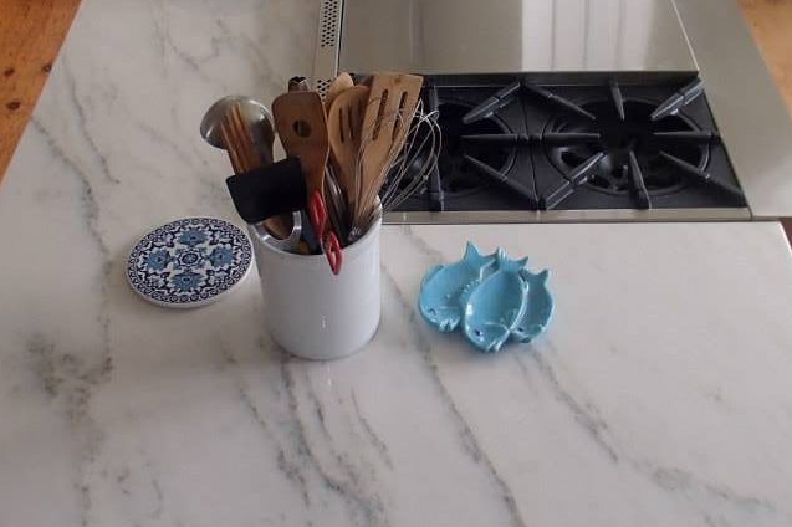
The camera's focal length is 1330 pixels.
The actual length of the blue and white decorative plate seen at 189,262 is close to 0.16 m.
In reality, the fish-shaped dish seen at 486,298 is 0.17 m wide.
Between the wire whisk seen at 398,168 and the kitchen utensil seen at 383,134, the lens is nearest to the kitchen utensil.
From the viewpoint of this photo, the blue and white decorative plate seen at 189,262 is 1.72 m away.
